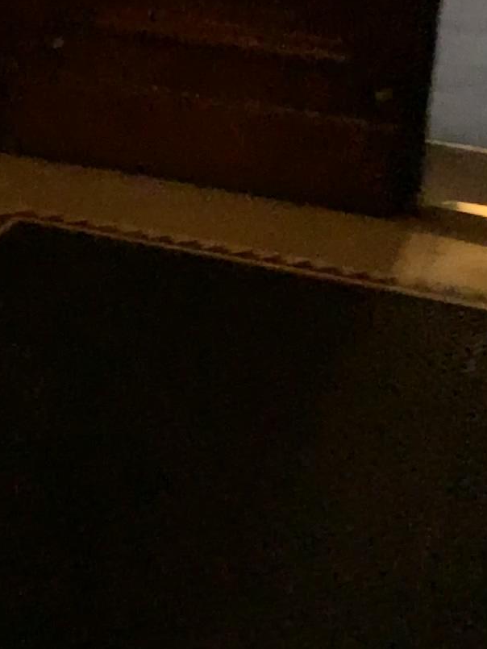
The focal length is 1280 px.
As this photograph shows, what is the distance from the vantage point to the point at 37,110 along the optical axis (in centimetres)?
386

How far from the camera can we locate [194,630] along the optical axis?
2129 millimetres

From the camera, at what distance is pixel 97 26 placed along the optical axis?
146 inches

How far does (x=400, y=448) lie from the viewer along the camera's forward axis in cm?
264

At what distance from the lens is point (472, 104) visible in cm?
458

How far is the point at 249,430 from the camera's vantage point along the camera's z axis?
266cm

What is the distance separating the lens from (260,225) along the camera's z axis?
3.58 meters

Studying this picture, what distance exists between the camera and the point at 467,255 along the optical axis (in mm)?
3484
